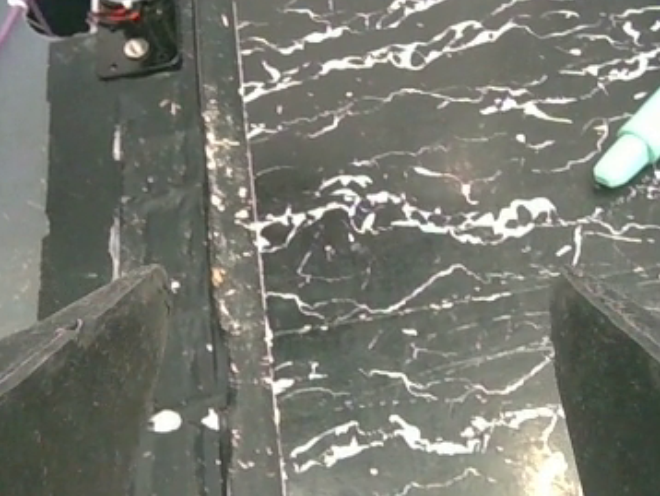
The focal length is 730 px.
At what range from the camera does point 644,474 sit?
0.329 ft

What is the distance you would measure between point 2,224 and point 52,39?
17.5 centimetres

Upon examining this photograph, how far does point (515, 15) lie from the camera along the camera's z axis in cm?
55.6

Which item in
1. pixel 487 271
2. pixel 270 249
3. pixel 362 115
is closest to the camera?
pixel 487 271

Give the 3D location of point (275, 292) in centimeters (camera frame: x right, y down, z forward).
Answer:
(-3.6, 2.9, 48.6)

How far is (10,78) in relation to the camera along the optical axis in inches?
23.65

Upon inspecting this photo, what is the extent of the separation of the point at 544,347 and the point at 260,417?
0.590ft

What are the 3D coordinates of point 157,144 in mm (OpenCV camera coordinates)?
(-131, -79, 554)

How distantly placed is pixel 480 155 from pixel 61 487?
43.9 centimetres

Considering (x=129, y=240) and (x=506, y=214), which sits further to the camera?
(x=129, y=240)

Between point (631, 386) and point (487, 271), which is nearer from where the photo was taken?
point (631, 386)

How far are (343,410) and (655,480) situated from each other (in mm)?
358

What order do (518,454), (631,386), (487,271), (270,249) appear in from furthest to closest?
(270,249), (487,271), (518,454), (631,386)

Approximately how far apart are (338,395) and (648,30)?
1.184 ft

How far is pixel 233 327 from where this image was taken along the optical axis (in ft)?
1.590

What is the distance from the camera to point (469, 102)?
52.7 cm

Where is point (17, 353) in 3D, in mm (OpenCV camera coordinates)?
(-42, 14, 101)

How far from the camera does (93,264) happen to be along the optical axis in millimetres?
513

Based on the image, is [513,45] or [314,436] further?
[513,45]

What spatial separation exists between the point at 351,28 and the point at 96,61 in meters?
0.211

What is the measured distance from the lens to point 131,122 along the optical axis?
0.564 metres

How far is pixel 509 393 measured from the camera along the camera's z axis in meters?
0.436

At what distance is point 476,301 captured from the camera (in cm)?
46.3
